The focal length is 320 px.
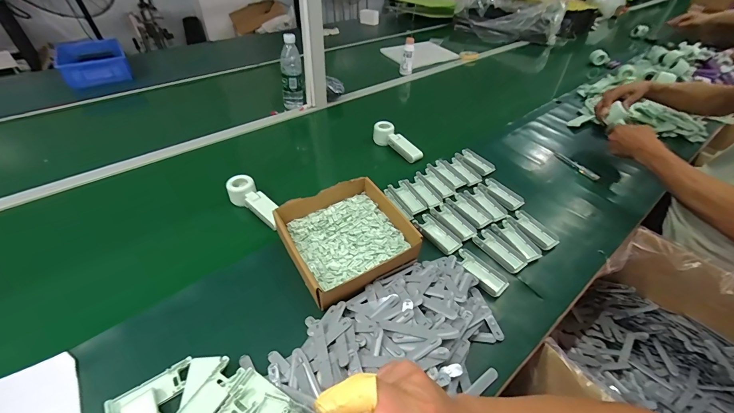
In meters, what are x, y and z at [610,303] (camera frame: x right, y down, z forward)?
(0.627, 0.250, 0.822)

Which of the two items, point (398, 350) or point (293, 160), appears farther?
point (293, 160)

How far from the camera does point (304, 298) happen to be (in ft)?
1.79

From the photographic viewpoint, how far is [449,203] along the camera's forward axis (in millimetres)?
730

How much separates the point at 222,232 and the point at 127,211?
34.1cm

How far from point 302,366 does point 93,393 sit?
28.0cm

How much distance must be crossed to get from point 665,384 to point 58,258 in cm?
172.6

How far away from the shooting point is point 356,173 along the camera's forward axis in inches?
51.33

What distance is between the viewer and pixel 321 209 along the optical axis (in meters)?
0.67

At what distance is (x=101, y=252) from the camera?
1.14 metres

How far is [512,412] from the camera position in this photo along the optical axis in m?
0.29

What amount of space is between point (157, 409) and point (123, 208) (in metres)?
1.02

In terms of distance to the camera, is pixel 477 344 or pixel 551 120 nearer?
pixel 477 344

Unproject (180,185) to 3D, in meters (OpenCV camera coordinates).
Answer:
(-0.757, -0.085, 1.291)

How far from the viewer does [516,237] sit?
2.197 feet

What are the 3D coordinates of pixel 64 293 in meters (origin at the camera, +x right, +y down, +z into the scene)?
(-0.956, 0.276, 1.007)

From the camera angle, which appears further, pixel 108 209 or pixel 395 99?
pixel 395 99

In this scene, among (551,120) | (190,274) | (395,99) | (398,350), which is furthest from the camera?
(395,99)

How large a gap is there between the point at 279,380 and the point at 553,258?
558 millimetres

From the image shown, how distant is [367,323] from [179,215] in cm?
111.5

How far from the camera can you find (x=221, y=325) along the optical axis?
511 mm

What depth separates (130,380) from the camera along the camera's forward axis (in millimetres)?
444

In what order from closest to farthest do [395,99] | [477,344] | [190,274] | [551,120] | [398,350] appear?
[398,350]
[477,344]
[551,120]
[190,274]
[395,99]
